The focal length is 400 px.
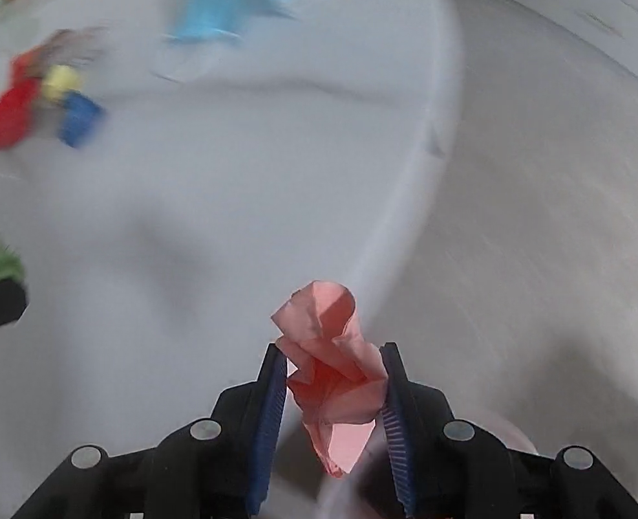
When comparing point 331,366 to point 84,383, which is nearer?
point 331,366

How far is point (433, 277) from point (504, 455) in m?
0.955

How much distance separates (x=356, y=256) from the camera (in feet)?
0.704

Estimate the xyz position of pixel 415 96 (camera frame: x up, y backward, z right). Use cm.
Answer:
(11.4, -25.7, 6.7)

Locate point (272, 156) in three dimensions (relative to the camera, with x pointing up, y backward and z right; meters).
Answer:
(0.065, -0.246, -0.030)

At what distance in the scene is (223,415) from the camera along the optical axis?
8.2 cm

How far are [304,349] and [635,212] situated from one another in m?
1.379

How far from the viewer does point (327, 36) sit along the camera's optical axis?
29.3 cm

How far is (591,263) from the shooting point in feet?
3.125

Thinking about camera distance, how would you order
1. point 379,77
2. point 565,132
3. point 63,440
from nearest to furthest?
1. point 63,440
2. point 379,77
3. point 565,132

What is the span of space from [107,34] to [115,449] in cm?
40.3

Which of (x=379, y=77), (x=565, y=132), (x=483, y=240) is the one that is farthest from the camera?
(x=565, y=132)

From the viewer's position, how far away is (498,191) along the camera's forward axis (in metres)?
1.067

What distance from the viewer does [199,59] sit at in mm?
296

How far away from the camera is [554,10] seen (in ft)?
4.225

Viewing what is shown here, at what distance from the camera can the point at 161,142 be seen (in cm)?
26.2

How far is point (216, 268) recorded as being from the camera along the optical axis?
0.219m

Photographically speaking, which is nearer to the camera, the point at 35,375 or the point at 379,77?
the point at 35,375

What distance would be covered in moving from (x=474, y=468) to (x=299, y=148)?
0.218 metres

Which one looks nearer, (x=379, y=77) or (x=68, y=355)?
(x=68, y=355)

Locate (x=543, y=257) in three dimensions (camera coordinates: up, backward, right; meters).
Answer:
(0.006, -0.975, 0.618)

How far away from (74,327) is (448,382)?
2.777ft

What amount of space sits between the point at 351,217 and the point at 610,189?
1254 mm
